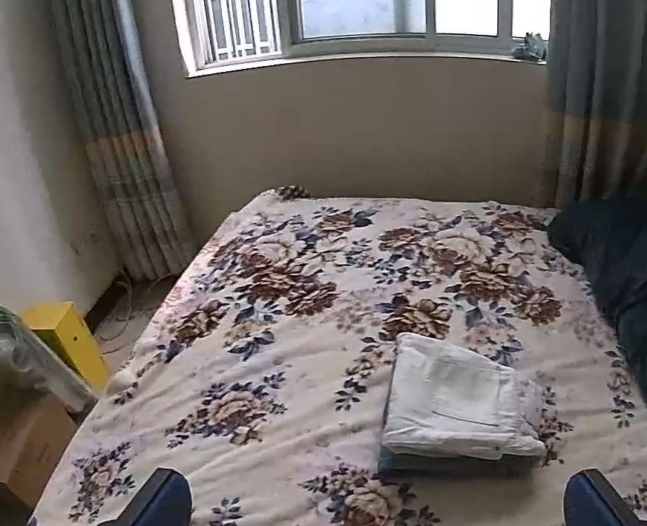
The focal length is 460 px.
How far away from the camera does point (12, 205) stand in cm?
156.9

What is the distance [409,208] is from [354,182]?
1.224 feet

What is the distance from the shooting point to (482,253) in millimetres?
1231

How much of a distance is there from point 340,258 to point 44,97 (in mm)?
1583

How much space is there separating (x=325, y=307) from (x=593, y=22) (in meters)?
1.270

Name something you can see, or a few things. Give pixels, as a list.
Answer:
- cardboard box (15,450)
- yellow box (71,336)

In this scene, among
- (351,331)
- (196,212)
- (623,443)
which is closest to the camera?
(623,443)

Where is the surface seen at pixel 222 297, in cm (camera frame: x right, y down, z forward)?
(-28.2, 8.8, 121.8)

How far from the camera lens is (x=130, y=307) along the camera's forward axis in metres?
2.191

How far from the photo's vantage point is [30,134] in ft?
5.291

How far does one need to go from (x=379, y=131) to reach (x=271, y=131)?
442mm

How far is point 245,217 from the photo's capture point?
1.616 meters

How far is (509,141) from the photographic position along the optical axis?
1.517 metres

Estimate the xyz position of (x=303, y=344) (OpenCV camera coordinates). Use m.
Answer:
(-0.048, 0.186, 1.014)

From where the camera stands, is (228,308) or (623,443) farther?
(228,308)

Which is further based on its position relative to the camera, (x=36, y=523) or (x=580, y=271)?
(x=580, y=271)

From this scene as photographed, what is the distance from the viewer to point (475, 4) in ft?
4.823

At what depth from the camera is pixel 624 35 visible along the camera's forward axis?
1.097 metres
